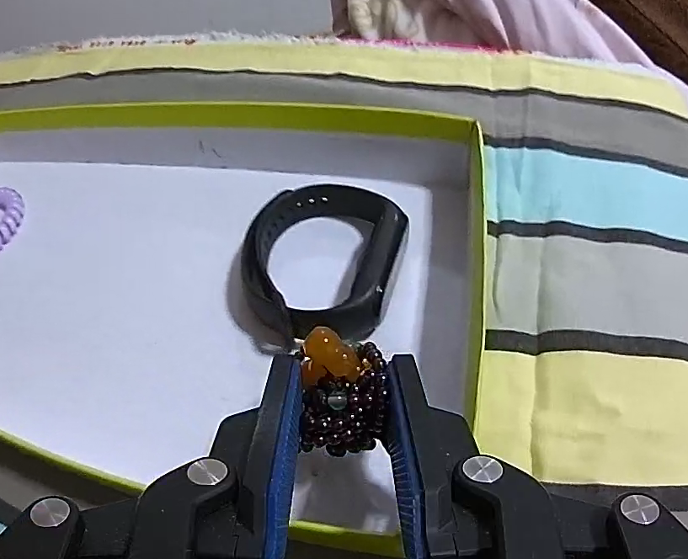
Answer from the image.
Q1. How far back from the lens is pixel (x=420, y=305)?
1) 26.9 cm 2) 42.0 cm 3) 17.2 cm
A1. 3) 17.2 cm

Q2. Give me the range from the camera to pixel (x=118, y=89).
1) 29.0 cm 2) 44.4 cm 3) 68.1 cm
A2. 1) 29.0 cm

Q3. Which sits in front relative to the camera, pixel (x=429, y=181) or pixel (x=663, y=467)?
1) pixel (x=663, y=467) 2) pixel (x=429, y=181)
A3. 1) pixel (x=663, y=467)

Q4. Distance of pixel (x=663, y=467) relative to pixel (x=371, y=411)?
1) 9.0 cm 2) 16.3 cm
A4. 1) 9.0 cm

